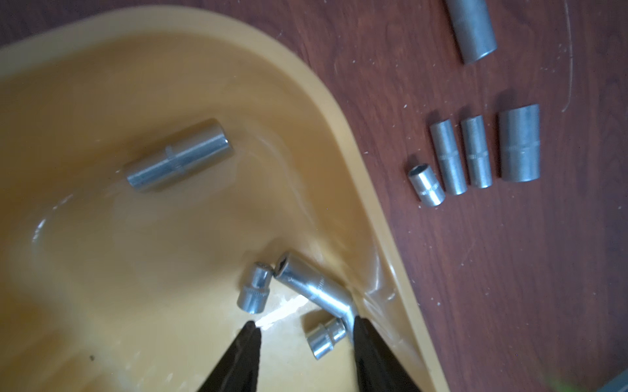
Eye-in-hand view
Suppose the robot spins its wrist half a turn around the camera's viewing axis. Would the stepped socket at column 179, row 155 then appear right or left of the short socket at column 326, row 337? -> Right.
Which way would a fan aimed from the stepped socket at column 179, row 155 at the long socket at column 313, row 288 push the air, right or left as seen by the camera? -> Right.
